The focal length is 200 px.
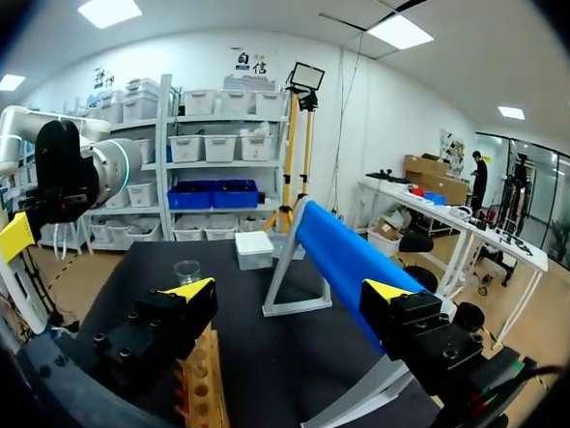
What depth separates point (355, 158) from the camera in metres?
2.625

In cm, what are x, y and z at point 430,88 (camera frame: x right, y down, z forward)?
(275.9, -239.1, 258.0)

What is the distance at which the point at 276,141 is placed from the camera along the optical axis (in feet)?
7.222

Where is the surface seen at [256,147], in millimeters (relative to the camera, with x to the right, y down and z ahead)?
(-249, -576, 1689)

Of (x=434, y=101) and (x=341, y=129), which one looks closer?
(x=341, y=129)

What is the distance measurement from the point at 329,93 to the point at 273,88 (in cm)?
73.1

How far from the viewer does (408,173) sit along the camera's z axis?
2.877m

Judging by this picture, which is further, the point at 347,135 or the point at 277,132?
the point at 347,135

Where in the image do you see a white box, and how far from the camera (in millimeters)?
[254, 247], 591 millimeters

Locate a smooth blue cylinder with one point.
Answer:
[344,261]

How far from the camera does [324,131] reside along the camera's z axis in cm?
237.5

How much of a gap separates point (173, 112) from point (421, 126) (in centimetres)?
375.1

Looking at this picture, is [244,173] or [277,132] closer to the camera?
[277,132]

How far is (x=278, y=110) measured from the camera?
5.480ft

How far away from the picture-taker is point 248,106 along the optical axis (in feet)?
5.740

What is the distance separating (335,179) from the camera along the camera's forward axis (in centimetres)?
259.5

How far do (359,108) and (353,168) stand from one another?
866mm

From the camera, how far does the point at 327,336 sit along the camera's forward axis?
1.190ft

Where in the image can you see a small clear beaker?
(186,272)

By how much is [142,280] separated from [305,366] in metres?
0.487
